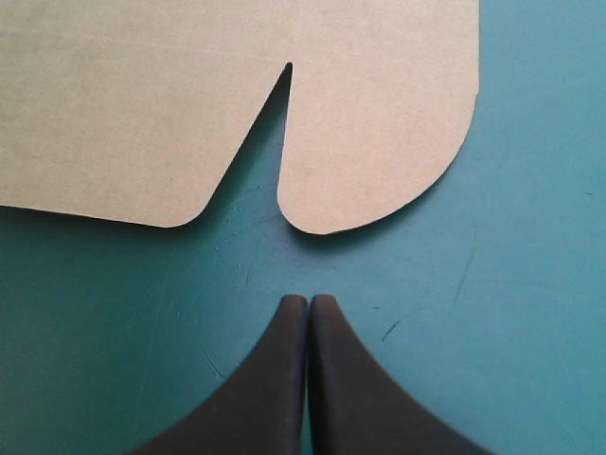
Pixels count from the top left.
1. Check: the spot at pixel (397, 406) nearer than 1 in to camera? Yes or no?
No.
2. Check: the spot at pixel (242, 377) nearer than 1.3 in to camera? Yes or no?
No.
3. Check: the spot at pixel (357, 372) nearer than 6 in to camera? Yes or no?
Yes.
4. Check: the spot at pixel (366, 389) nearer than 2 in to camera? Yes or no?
No.
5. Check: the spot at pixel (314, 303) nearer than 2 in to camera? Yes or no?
No.
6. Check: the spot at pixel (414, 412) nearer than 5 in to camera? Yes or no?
Yes.
